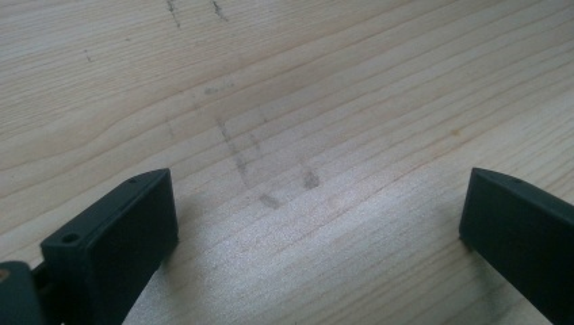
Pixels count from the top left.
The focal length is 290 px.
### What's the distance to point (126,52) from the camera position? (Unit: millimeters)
around 136 millimeters

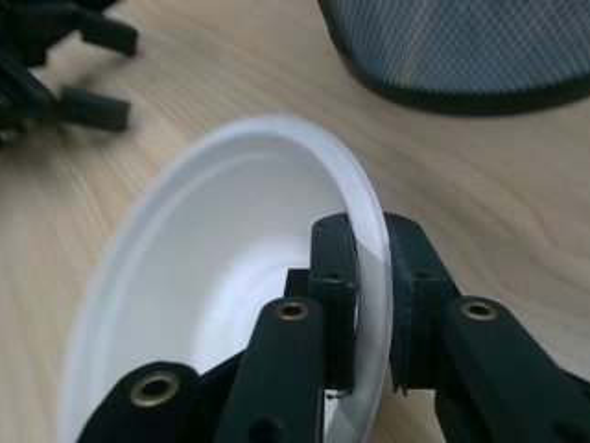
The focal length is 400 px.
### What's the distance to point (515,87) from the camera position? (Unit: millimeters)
around 166 millimeters

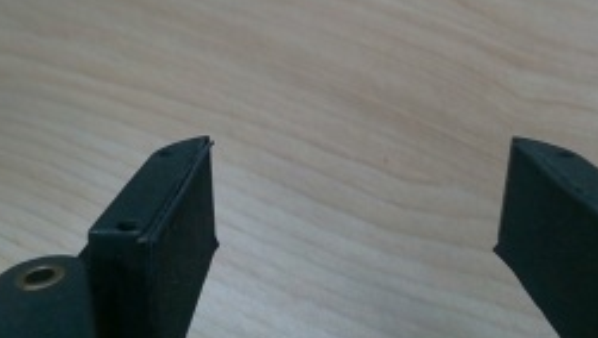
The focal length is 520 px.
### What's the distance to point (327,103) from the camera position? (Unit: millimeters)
around 185 millimeters

